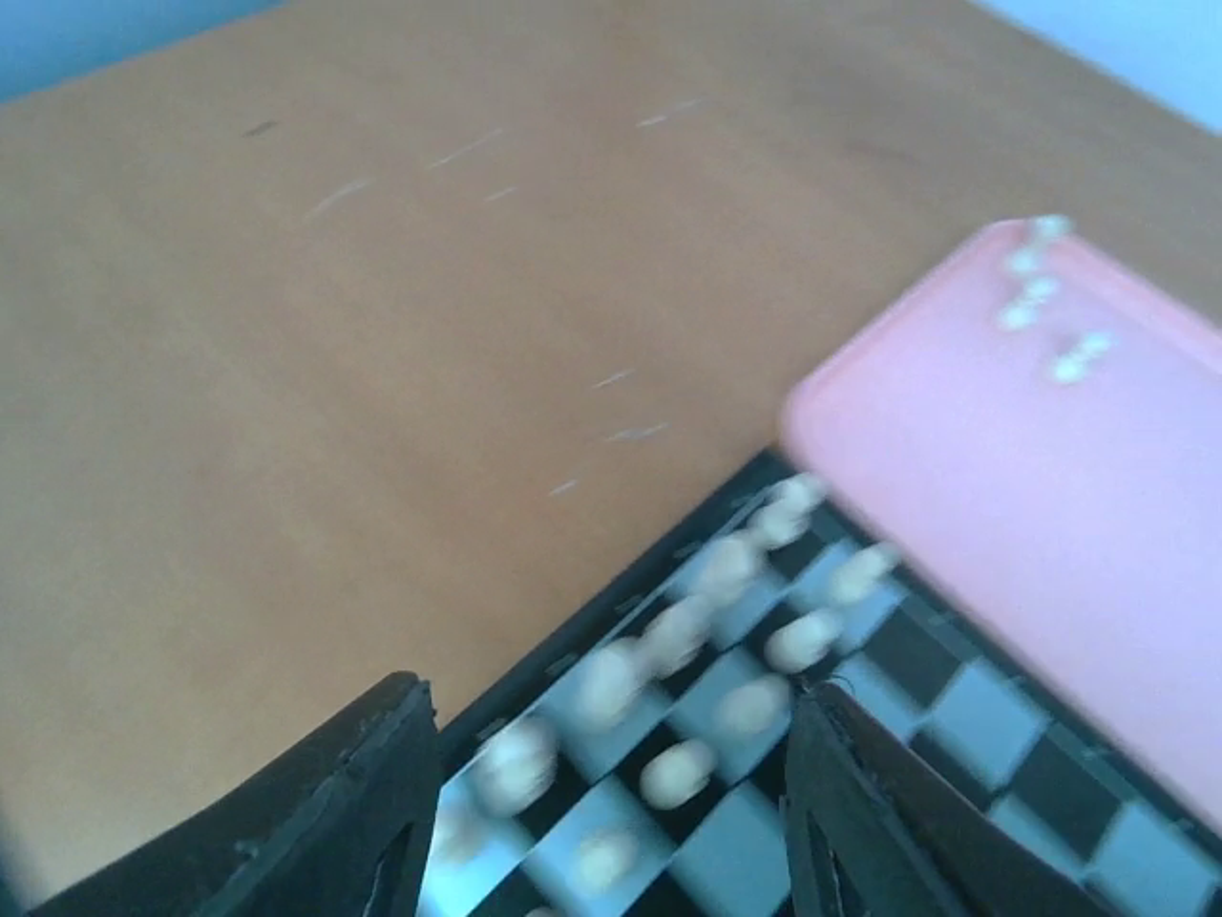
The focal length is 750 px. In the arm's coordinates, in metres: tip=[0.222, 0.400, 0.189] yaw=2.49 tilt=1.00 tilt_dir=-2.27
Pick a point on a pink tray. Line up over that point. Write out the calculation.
Pink tray: pixel (1058, 507)
Going straight down, the gripper lands at: (582, 833)
Offset right in the picture ≈ 0.204 m
Offset up in the picture ≈ 0.132 m
Picture right, in the arm's axes = (cos(yaw), sin(yaw)) = (cos(2.49), sin(2.49)) = (-0.795, 0.606)
Picture up, in the arm's axes = (-sin(yaw), cos(yaw)) = (-0.606, -0.795)
Move = offset right × picture right + offset up × picture up = 0.204 × (-0.795, 0.606) + 0.132 × (-0.606, -0.795) = (-0.242, 0.019) m
Goal = tip + move = (0.222, 0.400) + (-0.242, 0.019) = (-0.020, 0.419) m
Distance to move = √((-0.242)² + 0.019²) = 0.243 m
Already lined up (within 0.02 m)? 0.243 ≥ 0.02, so no
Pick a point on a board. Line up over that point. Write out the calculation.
Board: pixel (913, 663)
Going straight down, the gripper lands at: (582, 833)
Offset right in the picture ≈ 0.118 m
Offset up in the picture ≈ 0.057 m
Picture right, in the arm's axes = (cos(yaw), sin(yaw)) = (cos(2.49), sin(2.49)) = (-0.795, 0.606)
Picture up, in the arm's axes = (-sin(yaw), cos(yaw)) = (-0.606, -0.795)
Move = offset right × picture right + offset up × picture up = 0.118 × (-0.795, 0.606) + 0.057 × (-0.606, -0.795) = (-0.128, 0.026) m
Goal = tip + move = (0.222, 0.400) + (-0.128, 0.026) = (0.094, 0.426) m
Distance to move = √((-0.128)² + 0.026²) = 0.131 m
Already lined up (within 0.02 m)? 0.131 ≥ 0.02, so no
